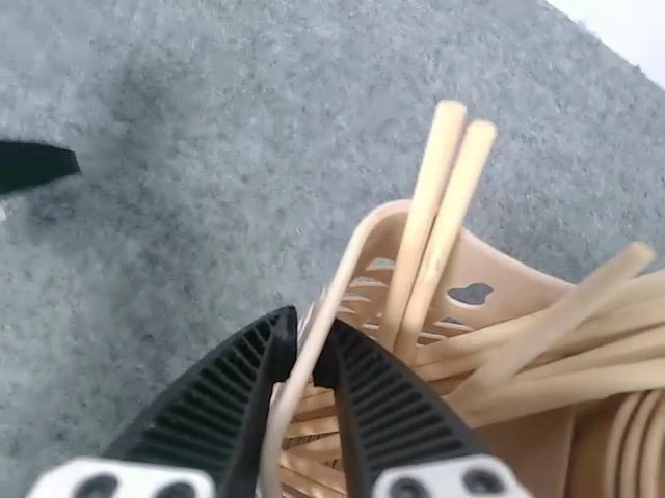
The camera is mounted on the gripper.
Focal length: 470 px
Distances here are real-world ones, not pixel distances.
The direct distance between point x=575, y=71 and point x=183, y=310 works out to 29.6 centimeters.
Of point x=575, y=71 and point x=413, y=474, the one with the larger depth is point x=575, y=71.
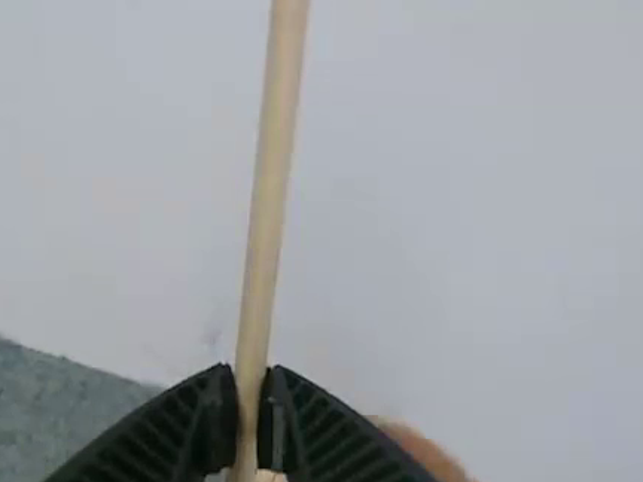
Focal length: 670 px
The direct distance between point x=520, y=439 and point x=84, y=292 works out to 34.0 centimeters.
